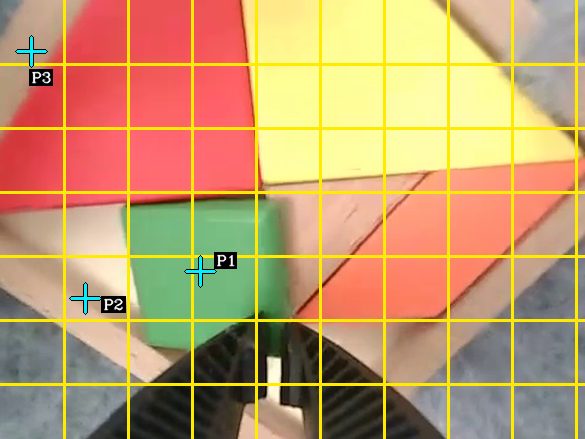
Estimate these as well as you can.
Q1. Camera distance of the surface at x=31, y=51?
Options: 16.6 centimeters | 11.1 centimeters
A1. 11.1 centimeters

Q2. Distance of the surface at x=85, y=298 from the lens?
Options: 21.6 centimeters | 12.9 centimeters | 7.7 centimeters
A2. 12.9 centimeters

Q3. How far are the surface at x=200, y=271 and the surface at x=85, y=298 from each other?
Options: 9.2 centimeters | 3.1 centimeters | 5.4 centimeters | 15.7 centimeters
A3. 3.1 centimeters

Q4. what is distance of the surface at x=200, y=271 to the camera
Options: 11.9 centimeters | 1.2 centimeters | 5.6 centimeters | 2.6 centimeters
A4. 11.9 centimeters

